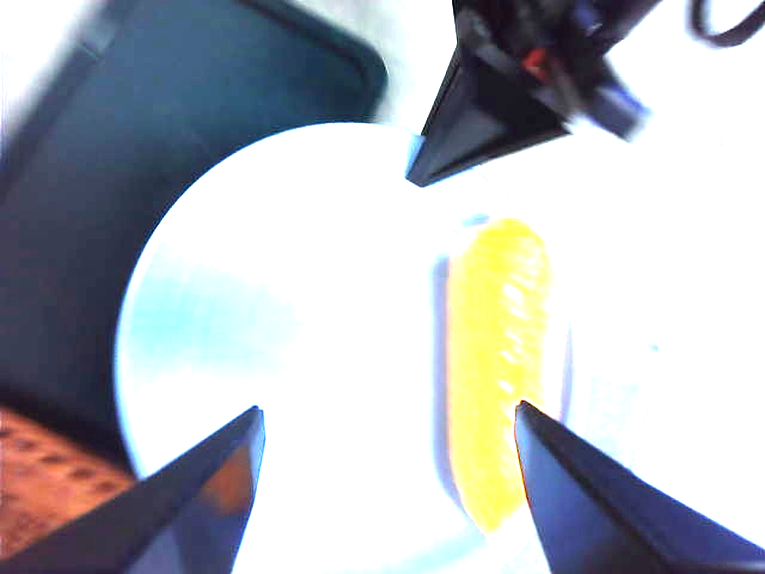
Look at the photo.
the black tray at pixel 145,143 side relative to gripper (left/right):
Left.
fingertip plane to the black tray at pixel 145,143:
0.201 m.
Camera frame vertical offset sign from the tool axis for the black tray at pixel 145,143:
Up.
